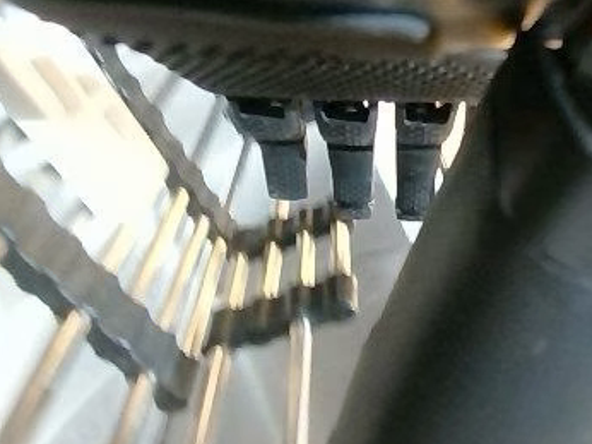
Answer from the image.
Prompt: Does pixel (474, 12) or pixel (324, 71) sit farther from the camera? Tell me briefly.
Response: Pixel (324, 71) sits farther back.

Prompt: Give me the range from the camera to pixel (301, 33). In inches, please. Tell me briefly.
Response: The depth is 2 inches.

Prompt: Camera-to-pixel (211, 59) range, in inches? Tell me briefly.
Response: Somewhere near 3 inches.

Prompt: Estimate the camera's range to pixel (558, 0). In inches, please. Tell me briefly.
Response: Estimated at 2 inches.

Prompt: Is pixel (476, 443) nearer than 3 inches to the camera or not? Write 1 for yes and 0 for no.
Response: 1

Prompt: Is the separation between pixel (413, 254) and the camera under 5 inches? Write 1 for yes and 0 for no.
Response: 1

